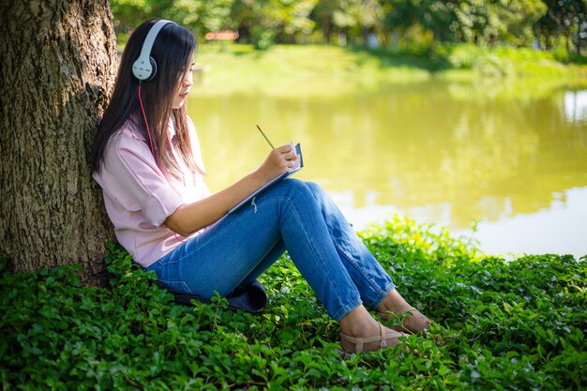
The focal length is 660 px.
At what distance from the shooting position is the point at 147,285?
7.35 feet

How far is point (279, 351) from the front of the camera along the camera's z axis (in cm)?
208

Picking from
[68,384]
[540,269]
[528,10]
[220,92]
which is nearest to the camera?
[68,384]

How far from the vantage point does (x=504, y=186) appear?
233 inches

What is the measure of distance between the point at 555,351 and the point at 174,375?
4.26 feet

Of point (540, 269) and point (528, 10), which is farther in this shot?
point (528, 10)

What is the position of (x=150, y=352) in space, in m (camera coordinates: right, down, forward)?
(-0.44, 0.48, 2.00)

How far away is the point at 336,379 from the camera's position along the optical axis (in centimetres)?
202

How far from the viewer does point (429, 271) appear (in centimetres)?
292

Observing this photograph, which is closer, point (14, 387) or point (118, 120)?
point (14, 387)

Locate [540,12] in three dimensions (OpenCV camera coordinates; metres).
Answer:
(2.43, -1.80, 6.45)

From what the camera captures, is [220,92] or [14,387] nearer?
[14,387]

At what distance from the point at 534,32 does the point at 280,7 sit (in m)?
21.5

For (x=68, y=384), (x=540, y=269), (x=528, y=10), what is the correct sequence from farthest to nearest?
(x=528, y=10)
(x=540, y=269)
(x=68, y=384)

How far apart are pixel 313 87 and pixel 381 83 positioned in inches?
92.0

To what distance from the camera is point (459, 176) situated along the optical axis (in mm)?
6383

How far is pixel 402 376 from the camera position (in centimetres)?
201

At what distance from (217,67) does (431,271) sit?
19199 millimetres

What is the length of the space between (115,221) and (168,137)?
0.36 m

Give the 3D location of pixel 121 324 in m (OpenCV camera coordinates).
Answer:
(-0.54, 0.41, 2.07)

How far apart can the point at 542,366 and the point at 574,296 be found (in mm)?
650

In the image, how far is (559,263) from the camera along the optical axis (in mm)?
3051

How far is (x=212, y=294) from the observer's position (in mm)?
2254
